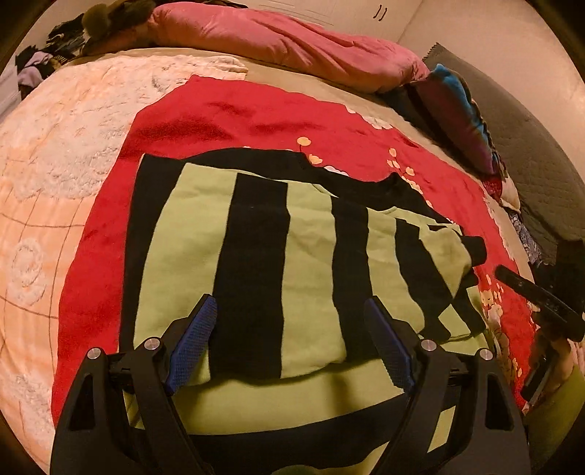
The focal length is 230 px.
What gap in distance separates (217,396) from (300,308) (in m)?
0.078

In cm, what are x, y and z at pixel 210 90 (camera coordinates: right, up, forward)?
(-10.9, 20.4, 24.2)

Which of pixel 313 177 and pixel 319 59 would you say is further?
pixel 319 59

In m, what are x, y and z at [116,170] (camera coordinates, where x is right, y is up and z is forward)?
(-0.165, 0.066, 0.159)

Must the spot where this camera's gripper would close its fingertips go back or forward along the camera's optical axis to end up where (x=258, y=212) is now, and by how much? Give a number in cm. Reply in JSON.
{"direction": "forward", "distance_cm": 2.3}

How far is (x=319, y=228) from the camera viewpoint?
0.172 metres

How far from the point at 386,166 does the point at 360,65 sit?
1.489ft

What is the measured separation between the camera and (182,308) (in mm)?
108

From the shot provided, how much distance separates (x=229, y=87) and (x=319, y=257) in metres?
0.284

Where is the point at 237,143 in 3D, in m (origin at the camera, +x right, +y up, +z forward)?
(-0.056, 0.103, 0.220)

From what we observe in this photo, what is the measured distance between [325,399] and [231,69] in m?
0.572

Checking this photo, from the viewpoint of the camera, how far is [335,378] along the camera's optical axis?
134mm

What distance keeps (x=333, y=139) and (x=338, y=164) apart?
55 millimetres

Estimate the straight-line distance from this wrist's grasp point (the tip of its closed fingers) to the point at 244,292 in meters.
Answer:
0.027

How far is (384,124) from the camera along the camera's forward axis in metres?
0.400

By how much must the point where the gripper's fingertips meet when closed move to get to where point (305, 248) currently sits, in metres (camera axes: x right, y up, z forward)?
(0.011, 0.029, 0.030)

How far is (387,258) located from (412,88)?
72.0 cm

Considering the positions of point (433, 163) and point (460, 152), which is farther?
point (460, 152)

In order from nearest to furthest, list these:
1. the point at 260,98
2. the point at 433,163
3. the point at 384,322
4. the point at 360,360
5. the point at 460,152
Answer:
1. the point at 384,322
2. the point at 360,360
3. the point at 260,98
4. the point at 433,163
5. the point at 460,152

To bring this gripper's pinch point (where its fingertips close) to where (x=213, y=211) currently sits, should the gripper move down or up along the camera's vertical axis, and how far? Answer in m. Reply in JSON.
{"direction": "up", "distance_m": 0.054}

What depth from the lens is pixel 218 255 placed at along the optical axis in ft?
0.431

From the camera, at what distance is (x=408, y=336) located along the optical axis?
0.078 meters

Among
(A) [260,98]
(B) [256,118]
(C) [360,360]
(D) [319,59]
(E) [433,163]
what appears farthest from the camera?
(D) [319,59]

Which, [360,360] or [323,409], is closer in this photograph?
[323,409]

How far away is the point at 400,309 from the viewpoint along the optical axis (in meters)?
0.172

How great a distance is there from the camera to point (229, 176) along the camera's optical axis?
16.4 cm

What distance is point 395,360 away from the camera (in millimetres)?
73
